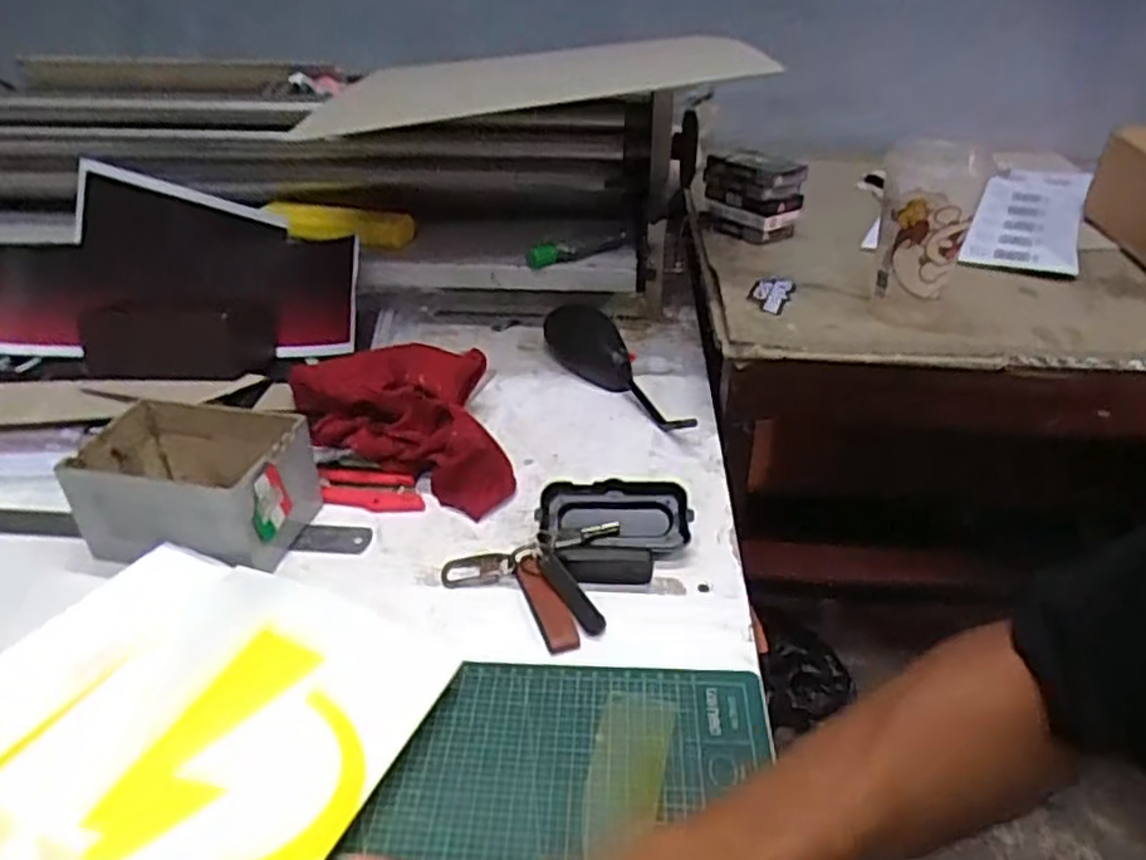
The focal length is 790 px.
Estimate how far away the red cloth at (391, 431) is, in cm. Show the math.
Endpoints: (291, 370), (513, 494)
True size ≈ 21.6 cm
Size in the image = √((513 − 291)² + (494 − 370)²) = 254 px
Distance from the camera = focal length × true size / size in the image = 790 × 21.6 / 254 = 67.2 cm
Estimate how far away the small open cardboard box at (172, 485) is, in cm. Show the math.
Endpoints: (57, 478), (321, 490)
True size ≈ 19.8 cm
Size in the image = √((321 − 57)² + (490 − 478)²) = 264 px
Distance from the camera = focal length × true size / size in the image = 790 × 19.8 / 264 = 59.2 cm
